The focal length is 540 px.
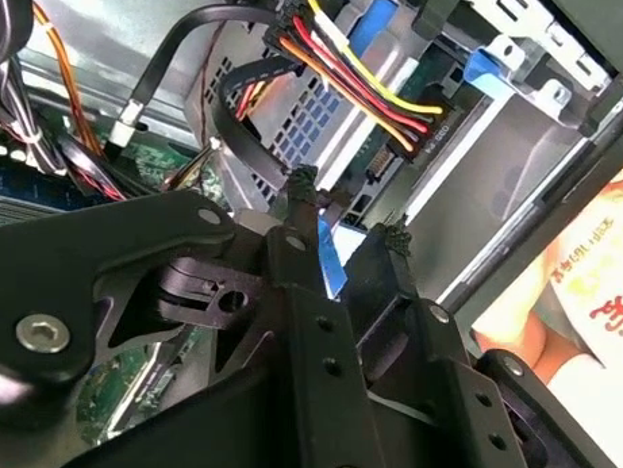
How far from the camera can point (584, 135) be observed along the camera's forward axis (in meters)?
0.203

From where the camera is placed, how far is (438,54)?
183 millimetres

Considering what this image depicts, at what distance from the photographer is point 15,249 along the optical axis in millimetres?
76

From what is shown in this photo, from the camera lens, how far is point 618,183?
1.431 ft

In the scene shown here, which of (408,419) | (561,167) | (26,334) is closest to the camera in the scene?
(26,334)

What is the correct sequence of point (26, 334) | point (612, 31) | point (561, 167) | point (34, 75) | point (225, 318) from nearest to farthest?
point (26, 334) → point (225, 318) → point (612, 31) → point (561, 167) → point (34, 75)

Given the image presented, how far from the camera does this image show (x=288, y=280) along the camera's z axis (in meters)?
0.103

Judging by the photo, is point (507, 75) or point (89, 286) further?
point (507, 75)

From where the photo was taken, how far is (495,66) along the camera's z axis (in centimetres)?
18.2

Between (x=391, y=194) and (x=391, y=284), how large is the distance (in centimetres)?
7.8

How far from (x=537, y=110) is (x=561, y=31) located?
8.2cm

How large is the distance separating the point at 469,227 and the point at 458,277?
0.035 m

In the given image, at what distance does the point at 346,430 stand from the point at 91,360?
0.035 m

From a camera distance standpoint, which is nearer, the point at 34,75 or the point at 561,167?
the point at 561,167

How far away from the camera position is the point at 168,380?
440 mm

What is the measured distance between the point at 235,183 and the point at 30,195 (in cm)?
10.8

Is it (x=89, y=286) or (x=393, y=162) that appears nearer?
(x=89, y=286)

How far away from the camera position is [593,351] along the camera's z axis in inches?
26.29

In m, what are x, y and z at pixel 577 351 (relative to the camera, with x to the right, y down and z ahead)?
(0.345, 0.152, 0.695)

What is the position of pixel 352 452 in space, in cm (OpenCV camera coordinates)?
(0.5, 2.8, 6.7)

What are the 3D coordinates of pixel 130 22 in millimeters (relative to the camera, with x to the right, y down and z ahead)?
(-92, -107, 274)

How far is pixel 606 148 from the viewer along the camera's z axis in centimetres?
21.0

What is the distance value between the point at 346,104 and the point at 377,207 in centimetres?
4.0
